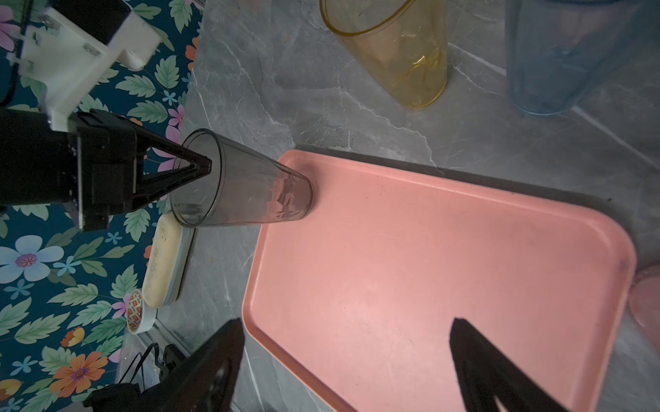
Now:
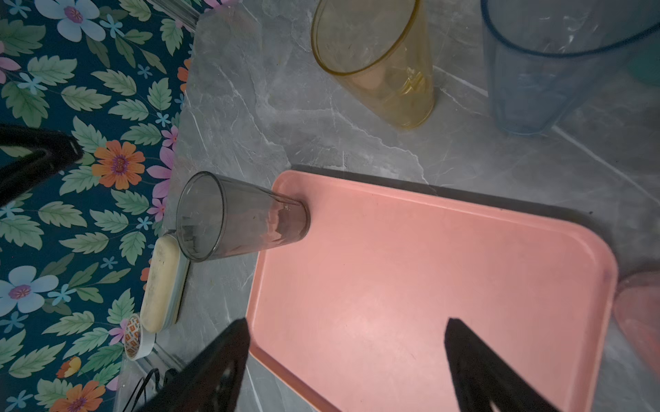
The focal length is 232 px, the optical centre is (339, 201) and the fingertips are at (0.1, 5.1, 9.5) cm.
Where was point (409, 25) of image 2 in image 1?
out of view
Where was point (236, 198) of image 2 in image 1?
[236, 159]
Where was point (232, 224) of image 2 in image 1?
[231, 186]
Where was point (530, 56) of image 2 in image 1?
[561, 6]
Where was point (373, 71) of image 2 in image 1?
[384, 32]
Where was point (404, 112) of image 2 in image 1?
[414, 88]
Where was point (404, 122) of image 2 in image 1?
[414, 100]
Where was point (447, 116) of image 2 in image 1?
[460, 96]
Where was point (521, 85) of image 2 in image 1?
[544, 51]
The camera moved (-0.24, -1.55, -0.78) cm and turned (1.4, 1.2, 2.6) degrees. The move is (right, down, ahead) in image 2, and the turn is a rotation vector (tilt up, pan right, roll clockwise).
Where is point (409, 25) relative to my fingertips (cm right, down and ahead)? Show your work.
Same point in image 1: out of view, so can't triangulate
Depth: about 14.1 cm
Right of the camera: about 4.2 cm
Down from the camera: about -10.0 cm
Offset = (right, down, depth) - fingertips = (4.2, -10.0, 14.1) - (0.1, 5.1, 9.5) = (4.1, -15.1, 4.6) cm
If I closed now, would that point be between the fingertips? no
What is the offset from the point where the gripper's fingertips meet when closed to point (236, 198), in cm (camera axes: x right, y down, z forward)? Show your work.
Same point in image 1: (236, 159)
Lens distortion: small, but non-square pixels can throw off triangulation
Depth: about 22.2 cm
Right of the camera = (x - centre x) * depth / focal length = (236 - 339) * 22.2 / 232 = -9.9 cm
Down from the camera = (y - centre y) * depth / focal length = (198 - 201) * 22.2 / 232 = -0.3 cm
Offset = (right, down, depth) - fingertips = (-9.9, -0.3, 22.2) - (0.1, 5.1, 9.5) = (-10.0, -5.4, 12.7) cm
If I closed now, would that point be between the fingertips? no
